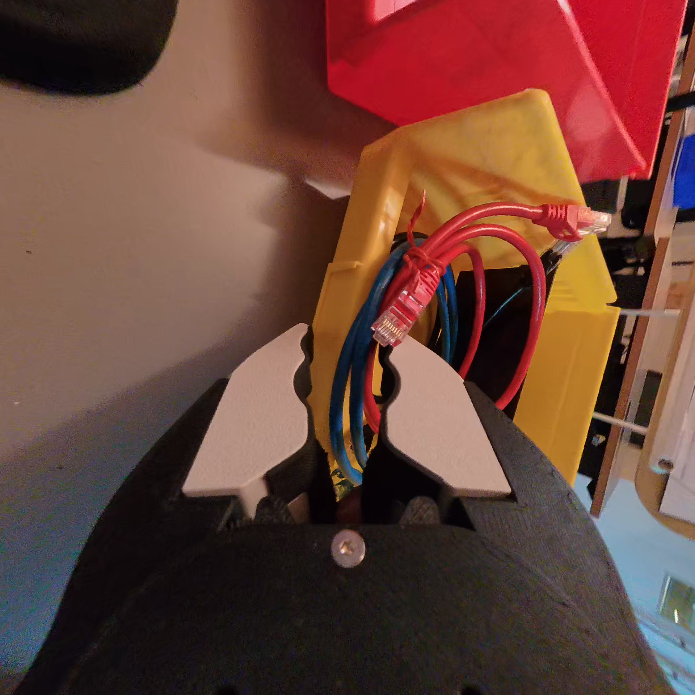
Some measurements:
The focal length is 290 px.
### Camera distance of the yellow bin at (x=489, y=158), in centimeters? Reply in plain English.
The yellow bin at (x=489, y=158) appears at a camera distance of 13.1 cm.

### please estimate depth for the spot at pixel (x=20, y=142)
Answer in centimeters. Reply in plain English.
From where the picture was taken, the spot at pixel (x=20, y=142) is about 9.3 cm away.

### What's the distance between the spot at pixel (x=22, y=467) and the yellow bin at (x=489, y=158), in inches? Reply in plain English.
As the crow flies, the spot at pixel (x=22, y=467) to the yellow bin at (x=489, y=158) is 8.8 in.

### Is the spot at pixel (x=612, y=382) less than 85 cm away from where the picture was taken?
No

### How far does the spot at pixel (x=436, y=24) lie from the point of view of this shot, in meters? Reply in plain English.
The camera is separated from the spot at pixel (x=436, y=24) by 0.109 m.

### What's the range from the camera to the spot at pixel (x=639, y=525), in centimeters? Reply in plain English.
The spot at pixel (x=639, y=525) is at a depth of 326.7 cm.

